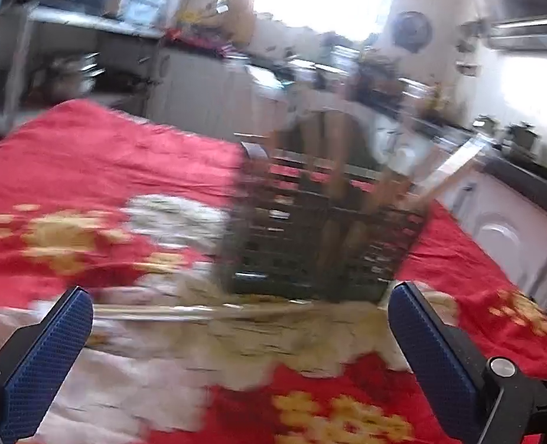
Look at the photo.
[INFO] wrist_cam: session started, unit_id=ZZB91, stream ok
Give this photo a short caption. Dark utensil basket on red floral cloth
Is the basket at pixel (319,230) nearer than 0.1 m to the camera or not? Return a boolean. False
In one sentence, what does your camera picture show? It shows a dark basket of long utensils on a red flower-patterned cloth, seen between my two gripper fingers in what looks like a kitchen.
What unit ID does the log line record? The log line records the unit ID as ZZB91.
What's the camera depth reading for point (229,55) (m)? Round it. 1.8
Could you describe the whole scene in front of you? A dark slatted basket holding several long utensils stands on a red cloth with a white and gold floral pattern, and a thin pale stick lies in front of it. My two gripper fingers show at the left and right edges. The blurry background looks like a kitchen, with pots on a shelf and bright light coming from behind.
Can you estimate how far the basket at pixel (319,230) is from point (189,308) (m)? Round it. 0.1
